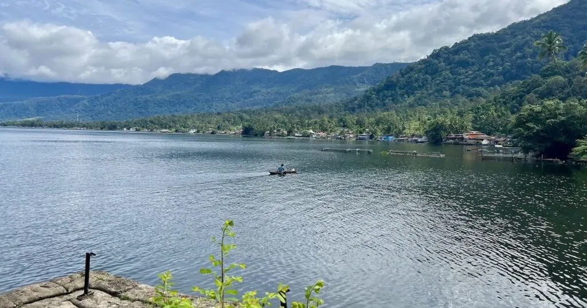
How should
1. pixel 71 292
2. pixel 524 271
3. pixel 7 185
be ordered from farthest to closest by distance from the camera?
pixel 7 185 → pixel 524 271 → pixel 71 292

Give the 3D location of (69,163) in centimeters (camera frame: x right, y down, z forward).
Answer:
(-4311, 182, 7138)

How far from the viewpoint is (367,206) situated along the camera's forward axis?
38.8 metres

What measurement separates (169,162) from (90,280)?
62.6m

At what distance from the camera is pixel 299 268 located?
72.9 ft

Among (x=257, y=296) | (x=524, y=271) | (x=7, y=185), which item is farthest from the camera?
(x=7, y=185)

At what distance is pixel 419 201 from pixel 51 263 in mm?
34763

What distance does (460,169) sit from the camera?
231ft

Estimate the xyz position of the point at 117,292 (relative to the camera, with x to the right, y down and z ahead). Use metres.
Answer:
(-7.40, 5.85, 15.60)

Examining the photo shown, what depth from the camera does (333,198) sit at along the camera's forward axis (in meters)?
42.8

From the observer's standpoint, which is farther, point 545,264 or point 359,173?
point 359,173

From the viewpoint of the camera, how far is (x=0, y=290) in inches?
728

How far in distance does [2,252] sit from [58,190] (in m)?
23.4

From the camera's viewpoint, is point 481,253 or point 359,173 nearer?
point 481,253

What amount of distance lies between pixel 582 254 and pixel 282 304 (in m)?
24.7

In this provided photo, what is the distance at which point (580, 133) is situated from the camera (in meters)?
75.8

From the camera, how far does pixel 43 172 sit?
58375mm

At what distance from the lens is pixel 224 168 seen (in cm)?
6862

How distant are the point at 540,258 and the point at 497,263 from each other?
333 centimetres

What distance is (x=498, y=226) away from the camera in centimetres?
3112

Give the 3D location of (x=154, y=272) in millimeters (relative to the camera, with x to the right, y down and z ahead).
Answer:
(-7917, 6742, 21109)

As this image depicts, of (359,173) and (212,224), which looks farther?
(359,173)

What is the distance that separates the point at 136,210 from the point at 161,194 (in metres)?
7.75
